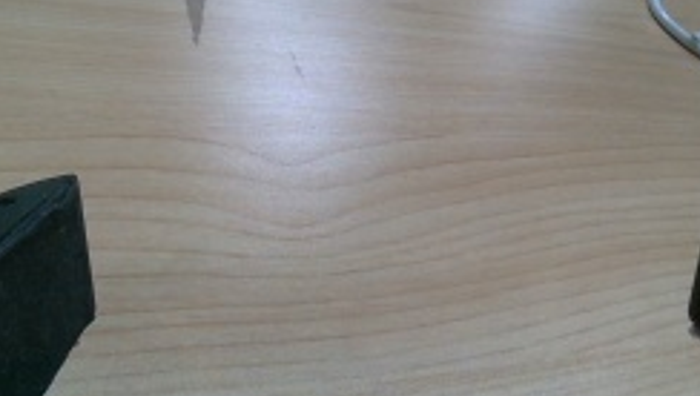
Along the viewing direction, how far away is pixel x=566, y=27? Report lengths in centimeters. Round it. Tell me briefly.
The depth is 30 cm.
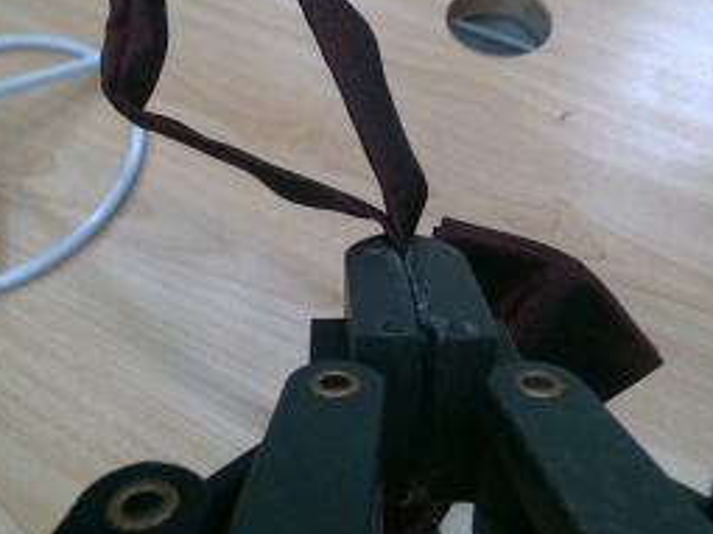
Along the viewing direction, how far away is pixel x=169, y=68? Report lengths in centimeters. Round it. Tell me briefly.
The depth is 27 cm.
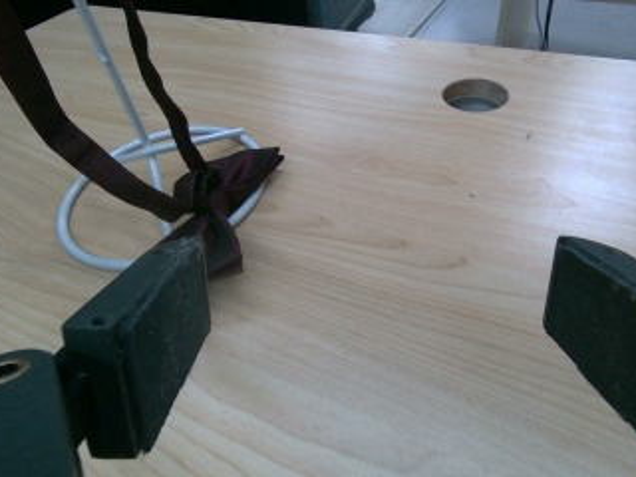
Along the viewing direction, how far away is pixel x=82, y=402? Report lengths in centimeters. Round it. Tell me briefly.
The depth is 6 cm.
